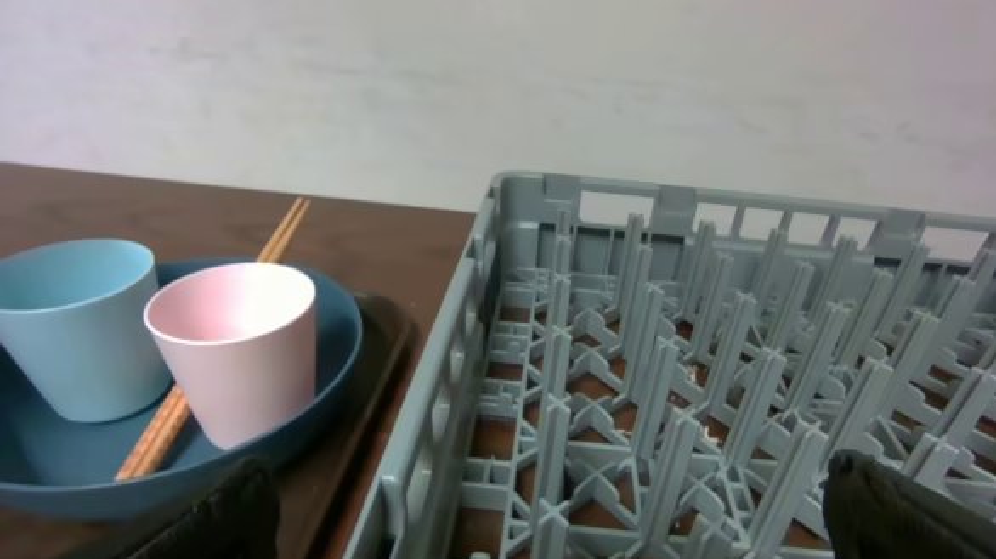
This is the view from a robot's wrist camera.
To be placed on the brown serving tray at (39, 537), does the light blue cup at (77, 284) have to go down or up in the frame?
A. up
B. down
B.
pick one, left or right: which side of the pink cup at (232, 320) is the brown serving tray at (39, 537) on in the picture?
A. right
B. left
B.
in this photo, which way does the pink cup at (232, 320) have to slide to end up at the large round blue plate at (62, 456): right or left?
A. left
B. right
A.
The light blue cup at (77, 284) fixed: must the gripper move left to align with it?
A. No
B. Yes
B.
